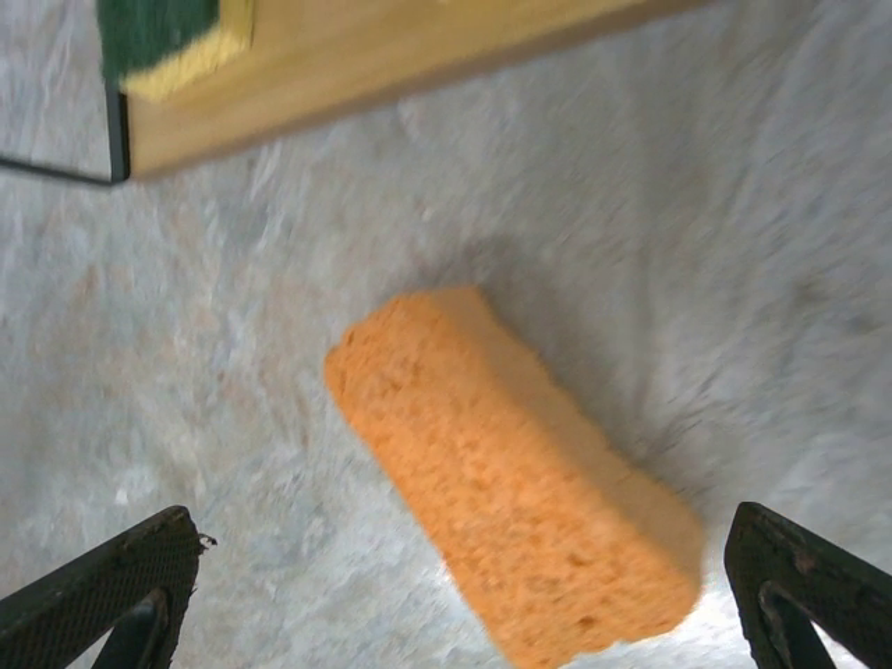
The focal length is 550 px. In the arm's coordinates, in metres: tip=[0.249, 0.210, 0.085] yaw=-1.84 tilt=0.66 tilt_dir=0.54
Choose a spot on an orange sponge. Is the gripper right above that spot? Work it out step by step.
Orange sponge: pixel (567, 549)
Where the gripper would land: (553, 472)
Error right in the image: about 0.003 m
Error up in the image: about -0.020 m
Image right, in the arm's axes = (cos(yaw), sin(yaw)) = (cos(-1.84), sin(-1.84)) = (-0.266, -0.964)
Image up, in the arm's axes = (-sin(yaw), cos(yaw)) = (0.964, -0.266)
Move = error right * image right + error up * image up = 0.003 * (-0.266, -0.964) + (-0.020) * (0.964, -0.266) = (-0.020, 0.002) m
Target = tip + move = (0.249, 0.210) + (-0.020, 0.002) = (0.229, 0.212) m
Length of the move = sqrt((-0.020)^2 + 0.002^2) = 0.02010 m
Lined up (within 0.02 m)? 0.02010 >= 0.02, so no
